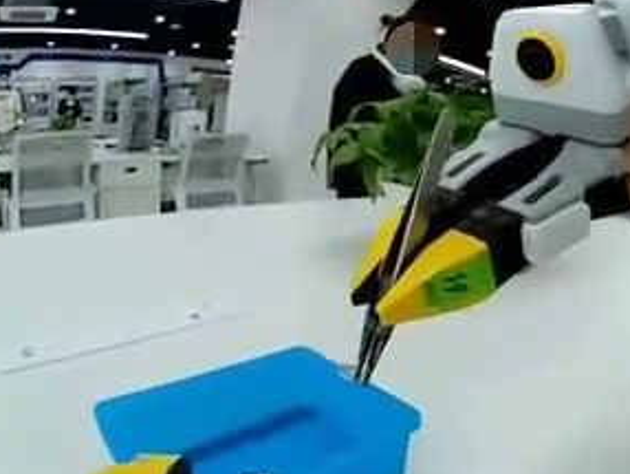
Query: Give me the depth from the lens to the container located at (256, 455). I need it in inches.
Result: 11.2in
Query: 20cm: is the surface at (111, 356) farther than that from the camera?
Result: yes
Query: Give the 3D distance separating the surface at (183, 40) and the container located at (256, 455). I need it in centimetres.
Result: 640.8cm
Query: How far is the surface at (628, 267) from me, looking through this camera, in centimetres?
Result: 80.2cm
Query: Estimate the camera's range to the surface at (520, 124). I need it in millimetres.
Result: 216mm
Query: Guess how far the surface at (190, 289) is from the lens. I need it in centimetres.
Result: 59.8cm
